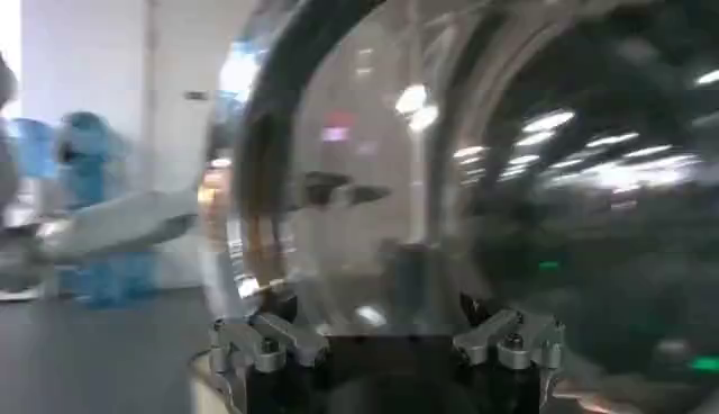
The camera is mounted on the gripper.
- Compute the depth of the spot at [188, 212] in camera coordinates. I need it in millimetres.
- 671 mm
